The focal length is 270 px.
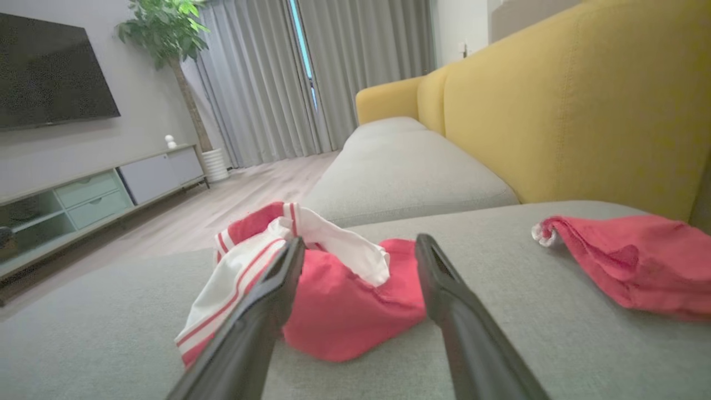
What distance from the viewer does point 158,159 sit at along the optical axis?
7.752 ft

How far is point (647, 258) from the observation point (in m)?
0.196

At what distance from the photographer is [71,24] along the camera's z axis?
203.6cm

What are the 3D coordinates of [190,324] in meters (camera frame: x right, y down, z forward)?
(-0.157, 0.097, 0.258)

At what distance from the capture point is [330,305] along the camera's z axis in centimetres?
21.2

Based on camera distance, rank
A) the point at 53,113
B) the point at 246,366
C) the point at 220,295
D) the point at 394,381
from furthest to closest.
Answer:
the point at 53,113
the point at 220,295
the point at 394,381
the point at 246,366

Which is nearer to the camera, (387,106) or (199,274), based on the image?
(199,274)

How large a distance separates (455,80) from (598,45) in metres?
0.843

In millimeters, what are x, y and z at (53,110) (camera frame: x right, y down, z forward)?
(-2149, -796, 1823)

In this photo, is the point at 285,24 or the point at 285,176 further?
the point at 285,24

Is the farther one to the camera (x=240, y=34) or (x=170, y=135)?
(x=240, y=34)

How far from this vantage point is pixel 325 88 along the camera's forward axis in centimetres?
344.7

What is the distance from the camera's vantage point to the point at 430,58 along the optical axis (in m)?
3.198

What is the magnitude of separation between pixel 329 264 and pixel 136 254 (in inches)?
75.82

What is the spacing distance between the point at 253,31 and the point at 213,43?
0.549 meters

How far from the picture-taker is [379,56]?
3.241 m

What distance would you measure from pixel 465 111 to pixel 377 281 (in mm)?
1013

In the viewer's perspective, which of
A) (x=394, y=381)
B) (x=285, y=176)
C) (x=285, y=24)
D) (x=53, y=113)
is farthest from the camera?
(x=285, y=24)

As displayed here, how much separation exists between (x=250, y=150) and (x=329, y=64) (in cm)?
157.4

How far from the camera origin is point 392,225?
45.8 cm

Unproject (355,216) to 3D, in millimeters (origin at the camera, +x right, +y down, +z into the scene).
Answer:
(-2, -14, 646)

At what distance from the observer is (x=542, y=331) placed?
218 mm

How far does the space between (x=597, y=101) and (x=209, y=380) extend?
2.119 ft
